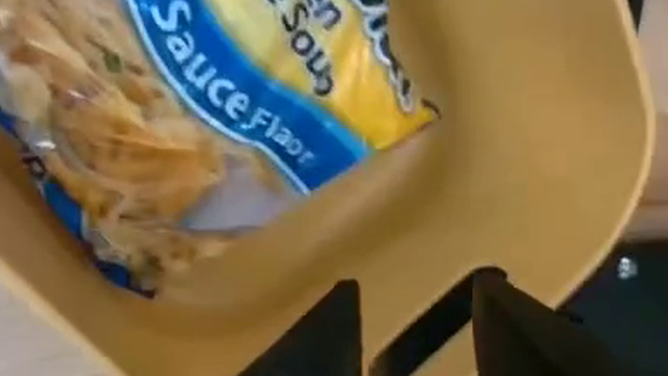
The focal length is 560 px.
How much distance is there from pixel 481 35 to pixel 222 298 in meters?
0.110

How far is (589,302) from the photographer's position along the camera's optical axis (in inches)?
8.94

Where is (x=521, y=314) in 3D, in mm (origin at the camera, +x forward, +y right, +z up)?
(86, 29, -20)

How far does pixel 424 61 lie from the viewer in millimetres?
178

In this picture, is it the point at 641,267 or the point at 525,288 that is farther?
the point at 641,267

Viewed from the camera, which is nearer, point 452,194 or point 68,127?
point 68,127

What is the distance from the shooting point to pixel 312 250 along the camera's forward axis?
184mm

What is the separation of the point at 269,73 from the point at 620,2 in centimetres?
8.0

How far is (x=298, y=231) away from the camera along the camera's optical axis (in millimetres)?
182

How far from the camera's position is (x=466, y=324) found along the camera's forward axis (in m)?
0.143

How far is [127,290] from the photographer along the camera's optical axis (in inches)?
6.20

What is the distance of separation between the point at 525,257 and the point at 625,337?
0.419 feet

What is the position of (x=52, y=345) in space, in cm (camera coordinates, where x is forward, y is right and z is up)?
(16.8, -8.3, -4.7)

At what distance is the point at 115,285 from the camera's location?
157 mm

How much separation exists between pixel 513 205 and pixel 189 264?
0.093m

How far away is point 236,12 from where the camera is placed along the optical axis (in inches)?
5.08

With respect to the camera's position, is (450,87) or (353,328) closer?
(353,328)

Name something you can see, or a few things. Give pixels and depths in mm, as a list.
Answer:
- yellow bin (568, 106): 143 mm
- blue-yellow Soy Sauce packet (206, 90): 134 mm
